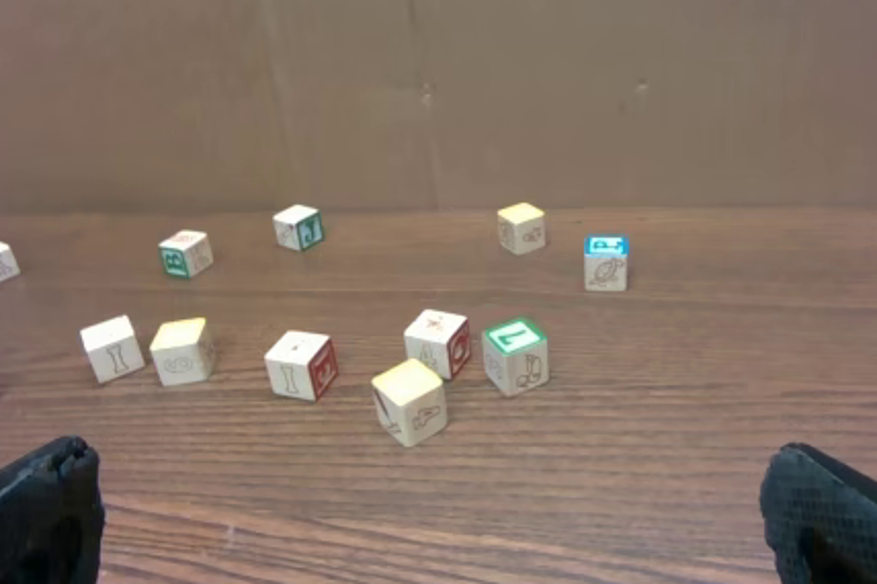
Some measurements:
### teleop check: sideways distance from claw to the green-faced cube at pixel <515, 339>? Use centimeters. A rough figure will do.
right: 4cm

### How far is the pale cube at pixel <404, 388> from where the fingertips are? Use centimeters. A rough figure will do.
27cm

